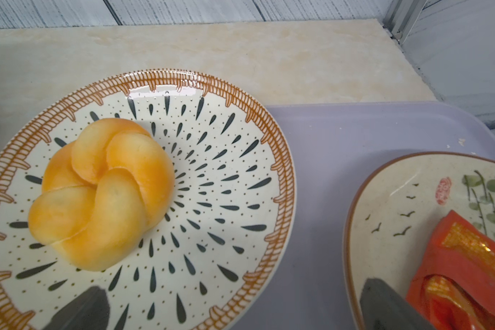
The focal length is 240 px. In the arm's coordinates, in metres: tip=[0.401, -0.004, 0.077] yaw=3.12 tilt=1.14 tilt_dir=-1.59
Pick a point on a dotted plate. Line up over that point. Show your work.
Dotted plate: pixel (216, 206)
Going straight down, the gripper lands at: (224, 305)
Gap right in the image ~ -0.006 m
Gap up in the image ~ 0.060 m
Image right, in the arm's axes = (cos(yaw), sin(yaw)) = (cos(3.12), sin(3.12)) = (-1.000, 0.022)
Image up, in the arm's axes = (-sin(yaw), cos(yaw)) = (-0.022, -1.000)
Move = gap right * image right + gap up * image up = -0.006 * (-1.000, 0.022) + 0.060 * (-0.022, -1.000) = (0.005, -0.060) m
Goal = tip + move = (0.401, -0.004) + (0.005, -0.060) = (0.406, -0.064) m
Length of the move = sqrt(0.005**2 + (-0.060)**2) = 0.060 m
Lined up before moving (within 0.02 m)? 0.060 >= 0.02, so no
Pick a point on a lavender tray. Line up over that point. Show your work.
Lavender tray: pixel (321, 146)
Going straight down, the gripper lands at: (224, 305)
Gap right in the image ~ 0.086 m
Gap up in the image ~ 0.119 m
Image right, in the arm's axes = (cos(yaw), sin(yaw)) = (cos(3.12), sin(3.12)) = (-1.000, 0.022)
Image up, in the arm's axes = (-sin(yaw), cos(yaw)) = (-0.022, -1.000)
Move = gap right * image right + gap up * image up = 0.086 * (-1.000, 0.022) + 0.119 * (-0.022, -1.000) = (-0.089, -0.117) m
Goal = tip + move = (0.401, -0.004) + (-0.089, -0.117) = (0.312, -0.121) m
Length of the move = sqrt((-0.089)**2 + (-0.117)**2) = 0.147 m
Lined up before moving (within 0.02 m)? 0.147 >= 0.02, so no
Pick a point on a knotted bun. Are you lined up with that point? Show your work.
Knotted bun: pixel (100, 194)
Going straight down, the gripper lands at: (224, 305)
Gap right in the image ~ -0.072 m
Gap up in the image ~ 0.050 m
Image right, in the arm's axes = (cos(yaw), sin(yaw)) = (cos(3.12), sin(3.12)) = (-1.000, 0.022)
Image up, in the arm's axes = (-sin(yaw), cos(yaw)) = (-0.022, -1.000)
Move = gap right * image right + gap up * image up = -0.072 * (-1.000, 0.022) + 0.050 * (-0.022, -1.000) = (0.071, -0.052) m
Goal = tip + move = (0.401, -0.004) + (0.071, -0.052) = (0.472, -0.056) m
Length of the move = sqrt(0.071**2 + (-0.052)**2) = 0.088 m
Lined up (within 0.02 m)? 0.088 >= 0.02, so no
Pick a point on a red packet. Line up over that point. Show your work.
Red packet: pixel (478, 276)
Going straight down, the gripper lands at: (224, 305)
Gap right in the image ~ 0.138 m
Gap up in the image ~ 0.014 m
Image right, in the arm's axes = (cos(yaw), sin(yaw)) = (cos(3.12), sin(3.12)) = (-1.000, 0.022)
Image up, in the arm's axes = (-sin(yaw), cos(yaw)) = (-0.022, -1.000)
Move = gap right * image right + gap up * image up = 0.138 * (-1.000, 0.022) + 0.014 * (-0.022, -1.000) = (-0.138, -0.011) m
Goal = tip + move = (0.401, -0.004) + (-0.138, -0.011) = (0.263, -0.015) m
Length of the move = sqrt((-0.138)**2 + (-0.011)**2) = 0.138 m
Lined up before moving (within 0.02 m)? 0.138 >= 0.02, so no
